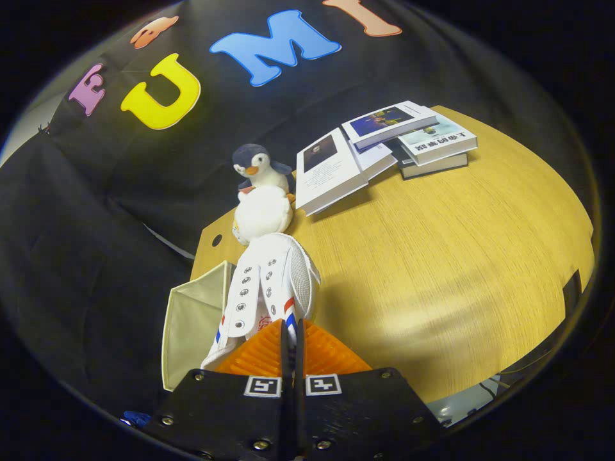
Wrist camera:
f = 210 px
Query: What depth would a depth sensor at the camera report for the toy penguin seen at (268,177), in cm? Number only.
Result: 55.3
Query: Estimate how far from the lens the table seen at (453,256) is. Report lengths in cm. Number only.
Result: 28.4
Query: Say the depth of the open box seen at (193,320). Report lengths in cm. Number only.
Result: 33.3
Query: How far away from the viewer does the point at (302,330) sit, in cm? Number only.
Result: 11.8
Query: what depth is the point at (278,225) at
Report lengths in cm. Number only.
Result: 49.0
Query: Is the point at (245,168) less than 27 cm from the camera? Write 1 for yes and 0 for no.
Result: 0
